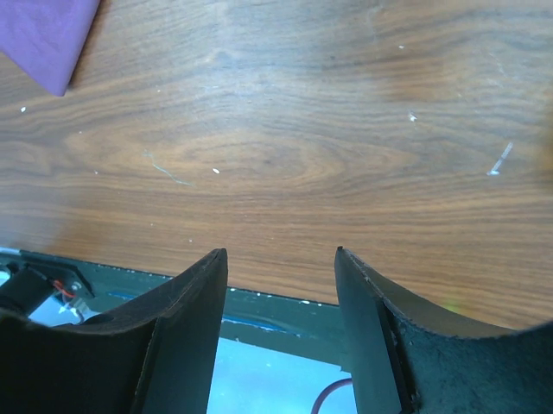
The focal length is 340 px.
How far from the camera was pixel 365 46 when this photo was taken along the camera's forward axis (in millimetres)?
197

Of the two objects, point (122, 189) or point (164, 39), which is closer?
point (164, 39)

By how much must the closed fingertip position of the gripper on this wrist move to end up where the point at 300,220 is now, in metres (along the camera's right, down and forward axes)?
(0.016, -0.011, 0.151)

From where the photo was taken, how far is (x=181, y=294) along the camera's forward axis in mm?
91

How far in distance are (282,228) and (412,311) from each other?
23.9 cm

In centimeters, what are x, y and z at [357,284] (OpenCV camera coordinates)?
(2.2, 2.2, 10.3)

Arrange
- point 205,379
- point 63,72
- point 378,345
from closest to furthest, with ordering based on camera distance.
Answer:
point 378,345 → point 205,379 → point 63,72

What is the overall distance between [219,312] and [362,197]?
168 mm

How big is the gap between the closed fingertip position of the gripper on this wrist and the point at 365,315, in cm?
6.0

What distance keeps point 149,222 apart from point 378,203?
0.829ft

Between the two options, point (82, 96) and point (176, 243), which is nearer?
point (82, 96)

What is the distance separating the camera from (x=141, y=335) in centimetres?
6.0

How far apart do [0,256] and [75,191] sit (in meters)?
0.32

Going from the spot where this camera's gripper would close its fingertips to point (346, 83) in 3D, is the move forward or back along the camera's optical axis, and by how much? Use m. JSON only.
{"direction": "forward", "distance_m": 0.065}

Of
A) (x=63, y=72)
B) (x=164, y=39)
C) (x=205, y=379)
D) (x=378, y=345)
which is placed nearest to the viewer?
(x=378, y=345)

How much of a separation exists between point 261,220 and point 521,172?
203 millimetres

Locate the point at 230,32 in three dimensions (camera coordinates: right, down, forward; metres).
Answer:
(-0.034, -0.117, 0.219)

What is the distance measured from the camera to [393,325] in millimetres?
71

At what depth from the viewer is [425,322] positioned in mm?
68

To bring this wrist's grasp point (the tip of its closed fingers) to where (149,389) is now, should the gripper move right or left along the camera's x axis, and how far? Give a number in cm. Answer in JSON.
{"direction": "left", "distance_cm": 2.4}

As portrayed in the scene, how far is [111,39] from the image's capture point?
251mm

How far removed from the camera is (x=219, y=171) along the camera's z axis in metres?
0.30

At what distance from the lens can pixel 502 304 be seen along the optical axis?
0.28 m

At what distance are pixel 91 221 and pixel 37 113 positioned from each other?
14.2cm

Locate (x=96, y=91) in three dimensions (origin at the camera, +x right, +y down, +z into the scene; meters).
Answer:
(-0.160, -0.103, 0.287)

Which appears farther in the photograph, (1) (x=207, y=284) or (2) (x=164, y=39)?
(2) (x=164, y=39)

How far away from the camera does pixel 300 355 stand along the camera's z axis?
1.439 ft
